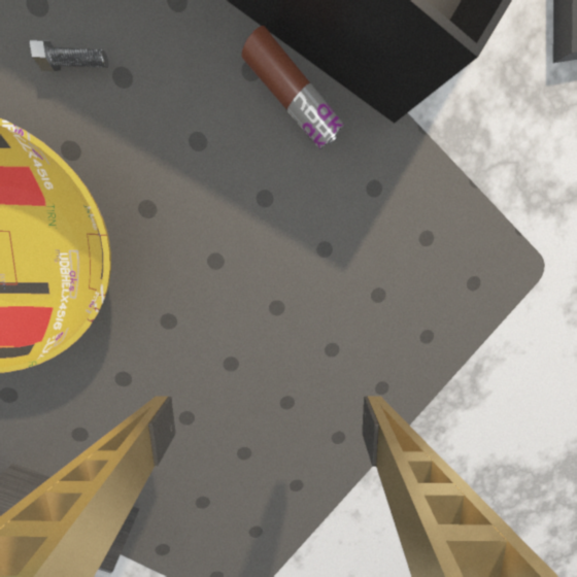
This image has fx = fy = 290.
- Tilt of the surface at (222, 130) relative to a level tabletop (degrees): 0
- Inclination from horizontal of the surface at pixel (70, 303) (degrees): 36
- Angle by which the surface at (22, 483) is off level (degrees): 90
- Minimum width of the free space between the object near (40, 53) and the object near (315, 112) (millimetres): 55
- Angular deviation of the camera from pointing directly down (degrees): 13
